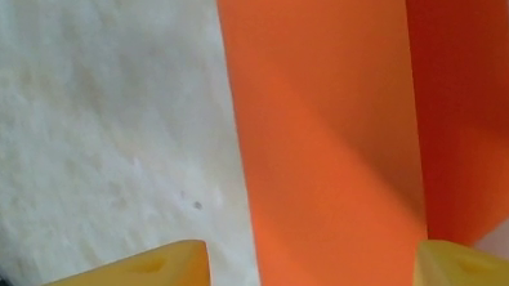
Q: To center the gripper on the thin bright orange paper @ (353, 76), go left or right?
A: right
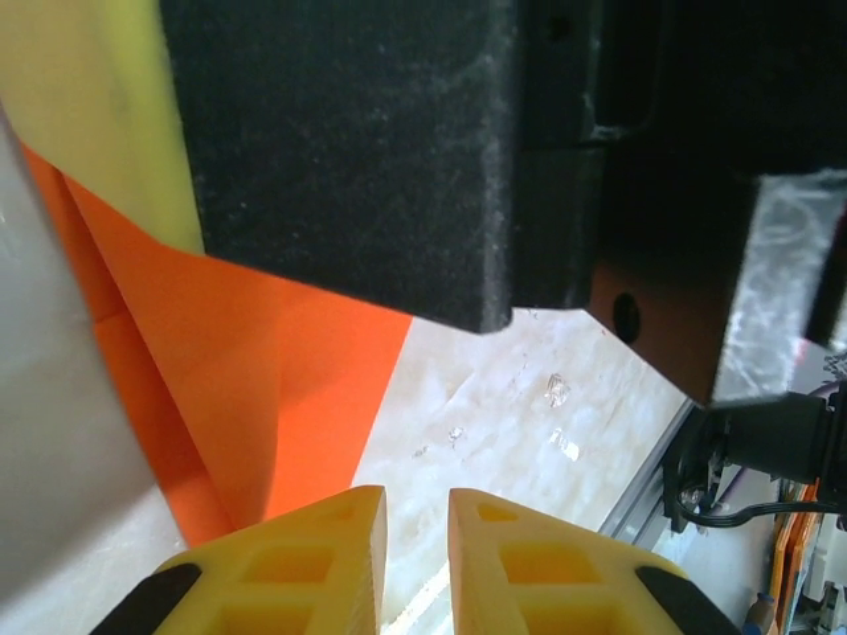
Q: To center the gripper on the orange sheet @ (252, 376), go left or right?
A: left
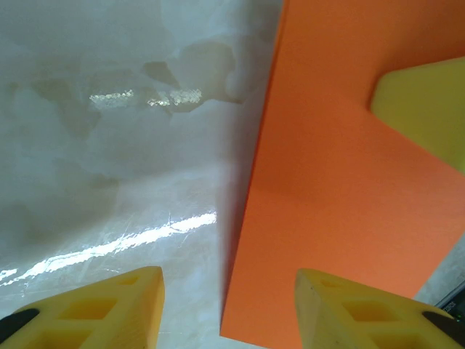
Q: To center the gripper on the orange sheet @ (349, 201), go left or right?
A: right
